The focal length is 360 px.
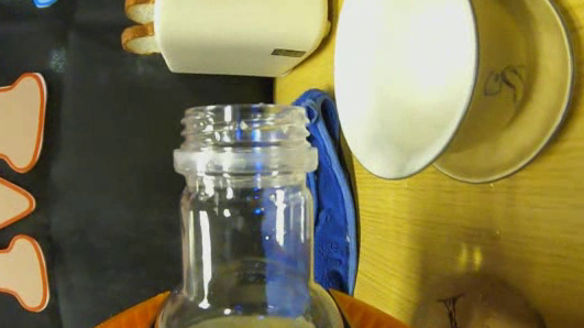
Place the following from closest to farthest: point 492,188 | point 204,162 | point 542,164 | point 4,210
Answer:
point 204,162 < point 542,164 < point 492,188 < point 4,210

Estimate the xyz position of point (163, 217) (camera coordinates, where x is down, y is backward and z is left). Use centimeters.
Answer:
(7.7, -41.5, 16.0)

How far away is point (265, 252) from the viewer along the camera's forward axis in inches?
3.36

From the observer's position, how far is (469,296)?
0.14 metres

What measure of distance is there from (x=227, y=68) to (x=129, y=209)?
0.23 metres

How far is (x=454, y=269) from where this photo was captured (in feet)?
0.52

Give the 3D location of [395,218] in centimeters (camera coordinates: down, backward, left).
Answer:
(3.9, -21.6, -6.7)

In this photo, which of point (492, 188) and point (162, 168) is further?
point (162, 168)

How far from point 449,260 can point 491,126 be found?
84 mm

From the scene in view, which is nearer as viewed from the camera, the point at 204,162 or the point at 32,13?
the point at 204,162

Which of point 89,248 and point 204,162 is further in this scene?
point 89,248

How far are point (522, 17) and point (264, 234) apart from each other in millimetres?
127

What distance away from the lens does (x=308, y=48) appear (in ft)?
1.00

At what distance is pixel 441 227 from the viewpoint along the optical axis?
17.2cm

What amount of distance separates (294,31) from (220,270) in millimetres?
255

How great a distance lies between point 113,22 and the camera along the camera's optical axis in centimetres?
39.4

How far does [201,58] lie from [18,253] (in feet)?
1.18

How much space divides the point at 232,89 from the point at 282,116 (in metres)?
0.39

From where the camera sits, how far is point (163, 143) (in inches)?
16.26

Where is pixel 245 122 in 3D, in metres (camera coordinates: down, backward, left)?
(-0.011, -0.083, 0.011)

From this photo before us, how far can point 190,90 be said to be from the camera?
430 millimetres

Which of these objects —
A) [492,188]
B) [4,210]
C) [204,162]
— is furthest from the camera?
[4,210]

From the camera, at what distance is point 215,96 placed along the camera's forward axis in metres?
0.44
